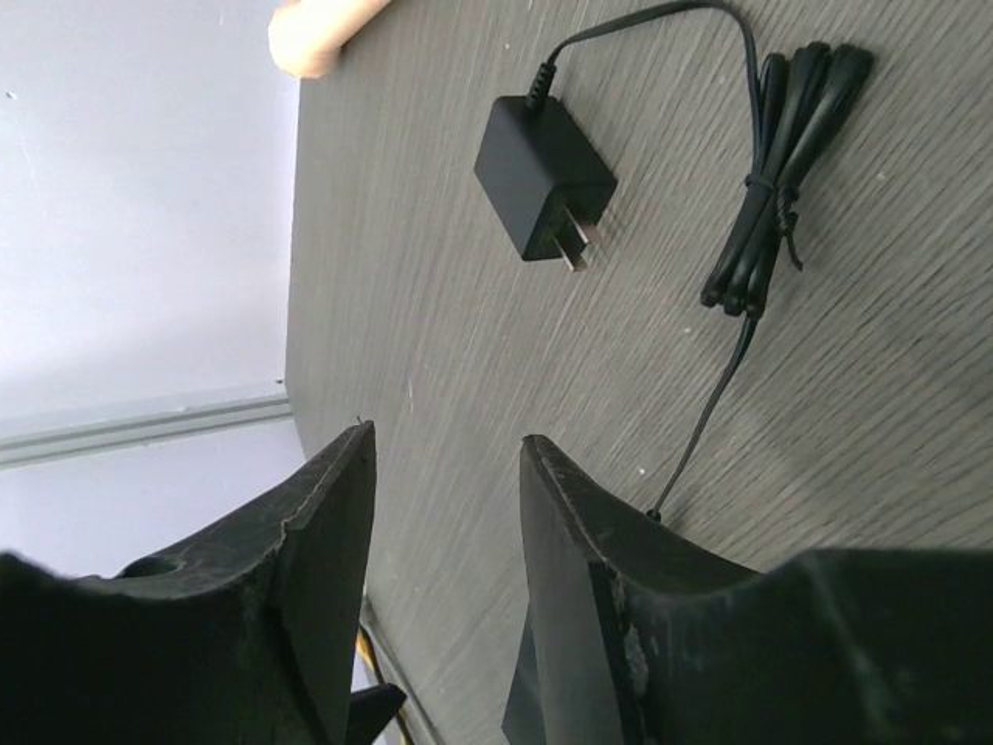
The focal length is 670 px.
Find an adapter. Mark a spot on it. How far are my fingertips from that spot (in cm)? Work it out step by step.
Where the fingertips would meet: pixel (439, 450), depth: about 14.9 cm
Adapter: pixel (548, 179), depth: about 21.5 cm
Forward = object depth - fingertip depth = 21.5 - 14.9 = 6.6 cm
Right of the fingertips: about 3.3 cm
Down from the fingertips: about -8.0 cm
Straight-line distance = sqrt(forward^2 + right^2 + down^2) = sqrt(6.6^2 + 3.3^2 + (-8.0)^2) = 10.9 cm
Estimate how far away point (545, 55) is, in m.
0.247
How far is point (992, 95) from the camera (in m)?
0.122
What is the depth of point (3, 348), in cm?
73.0
